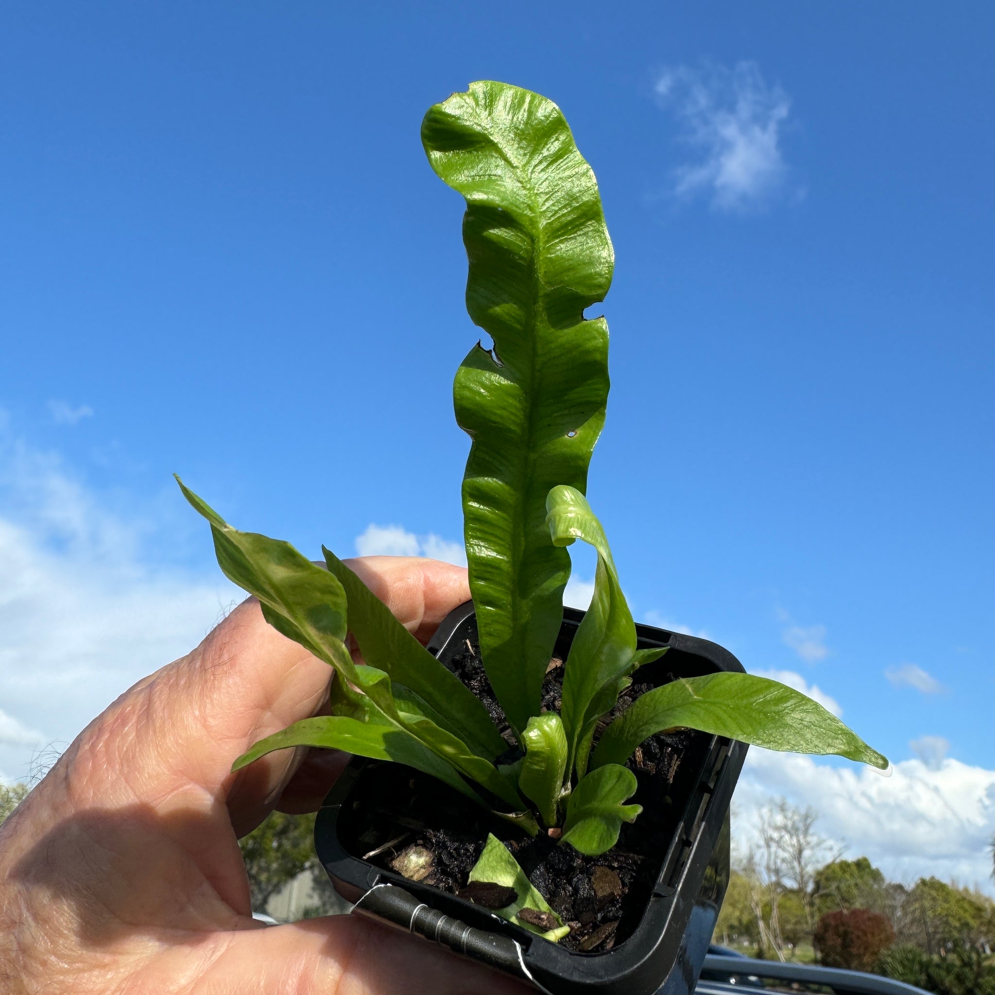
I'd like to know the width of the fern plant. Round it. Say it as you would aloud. Fourteen centimetres.
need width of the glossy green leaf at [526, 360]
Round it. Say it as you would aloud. Three centimetres.
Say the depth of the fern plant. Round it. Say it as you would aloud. Twenty-five centimetres.
